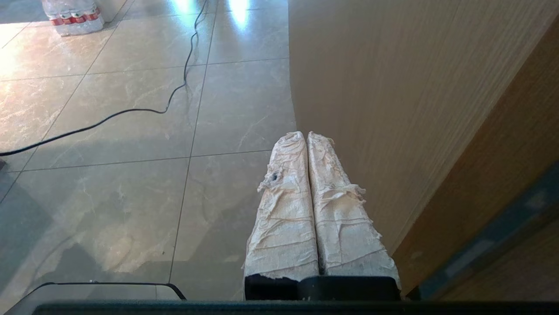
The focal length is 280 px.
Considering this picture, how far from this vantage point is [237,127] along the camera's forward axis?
3.635 ft

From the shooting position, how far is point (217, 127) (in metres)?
1.112

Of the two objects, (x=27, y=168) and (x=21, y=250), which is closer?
(x=21, y=250)

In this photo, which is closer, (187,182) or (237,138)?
(187,182)

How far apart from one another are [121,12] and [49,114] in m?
1.038

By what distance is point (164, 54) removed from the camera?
1.503m

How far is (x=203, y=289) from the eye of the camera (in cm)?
72.1

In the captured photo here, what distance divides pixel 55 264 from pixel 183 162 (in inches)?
18.04

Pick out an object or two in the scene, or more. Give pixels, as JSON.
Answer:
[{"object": "brown wall panel", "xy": [393, 88]}]

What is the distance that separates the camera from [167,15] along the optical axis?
1819 mm

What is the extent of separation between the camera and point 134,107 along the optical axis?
121.6 centimetres

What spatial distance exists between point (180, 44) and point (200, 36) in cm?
13.1

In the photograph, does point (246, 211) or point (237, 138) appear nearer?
point (246, 211)

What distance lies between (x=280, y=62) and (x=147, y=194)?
876mm

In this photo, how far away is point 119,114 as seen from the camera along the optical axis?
1189 millimetres

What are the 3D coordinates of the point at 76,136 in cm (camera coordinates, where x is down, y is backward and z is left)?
(-8.8, -111.0, 80.2)

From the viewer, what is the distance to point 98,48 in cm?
157.6

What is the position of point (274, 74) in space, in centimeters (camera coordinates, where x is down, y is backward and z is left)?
(-40.1, -133.9, 2.2)
